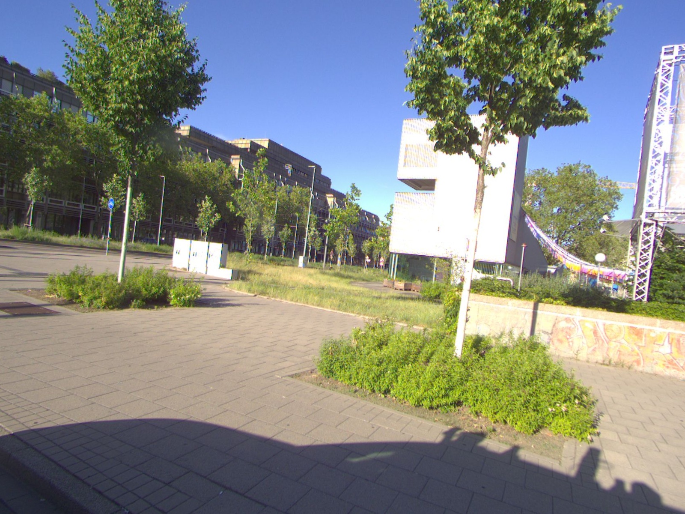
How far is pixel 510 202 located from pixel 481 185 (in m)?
28.2

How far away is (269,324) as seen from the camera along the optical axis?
782cm

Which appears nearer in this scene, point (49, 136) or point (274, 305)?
point (274, 305)

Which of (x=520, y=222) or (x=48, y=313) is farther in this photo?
(x=520, y=222)

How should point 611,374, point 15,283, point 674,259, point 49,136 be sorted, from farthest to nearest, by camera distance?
1. point 49,136
2. point 674,259
3. point 15,283
4. point 611,374

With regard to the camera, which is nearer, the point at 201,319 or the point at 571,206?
the point at 201,319

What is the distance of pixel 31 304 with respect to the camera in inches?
292

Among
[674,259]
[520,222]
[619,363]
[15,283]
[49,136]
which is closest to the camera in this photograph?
[619,363]

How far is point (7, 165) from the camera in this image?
5715cm

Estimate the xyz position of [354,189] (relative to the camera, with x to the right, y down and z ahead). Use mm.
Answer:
(1119, -5773, 38215)

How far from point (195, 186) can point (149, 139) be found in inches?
2733

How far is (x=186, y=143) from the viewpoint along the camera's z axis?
31.0 feet

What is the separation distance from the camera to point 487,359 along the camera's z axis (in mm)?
5878

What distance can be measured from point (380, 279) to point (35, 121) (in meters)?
46.8

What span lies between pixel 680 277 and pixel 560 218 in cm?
5625

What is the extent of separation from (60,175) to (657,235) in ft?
191

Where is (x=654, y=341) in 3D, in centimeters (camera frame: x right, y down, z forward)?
(545, 141, 724)

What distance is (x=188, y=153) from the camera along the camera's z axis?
31.3 ft

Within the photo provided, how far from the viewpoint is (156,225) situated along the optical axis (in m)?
78.5

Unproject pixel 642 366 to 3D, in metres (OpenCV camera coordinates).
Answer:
(5.28, 1.84, 7.28)

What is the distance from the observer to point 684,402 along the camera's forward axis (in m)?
5.55

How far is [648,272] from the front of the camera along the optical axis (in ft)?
45.9

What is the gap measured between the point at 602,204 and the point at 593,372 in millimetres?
70558
